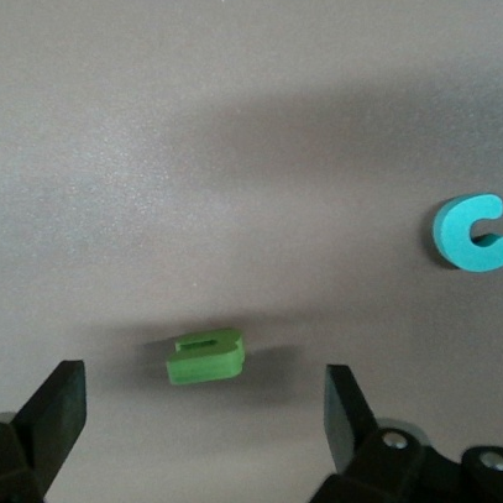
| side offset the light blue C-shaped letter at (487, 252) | Right by 3.6 in. |
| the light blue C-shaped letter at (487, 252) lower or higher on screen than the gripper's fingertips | Higher. |
